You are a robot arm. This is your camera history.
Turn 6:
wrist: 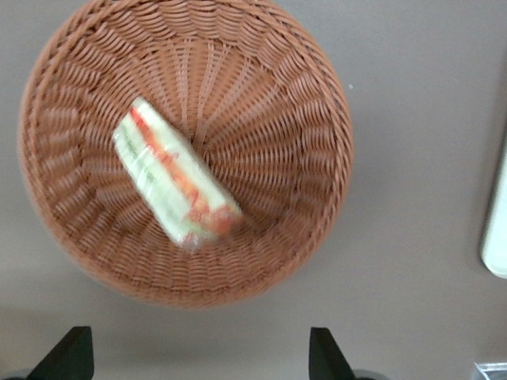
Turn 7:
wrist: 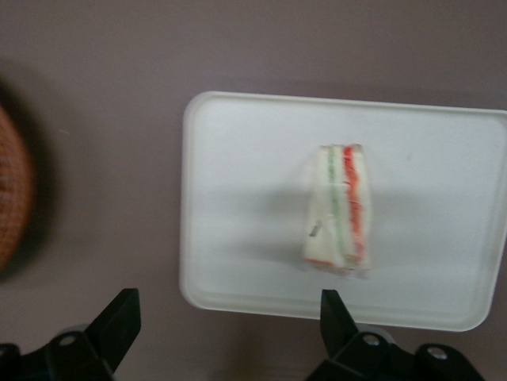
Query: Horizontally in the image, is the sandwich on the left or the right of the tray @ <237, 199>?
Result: right
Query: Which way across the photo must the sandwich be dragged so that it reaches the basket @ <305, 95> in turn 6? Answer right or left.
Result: right
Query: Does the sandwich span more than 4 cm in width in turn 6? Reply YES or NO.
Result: YES
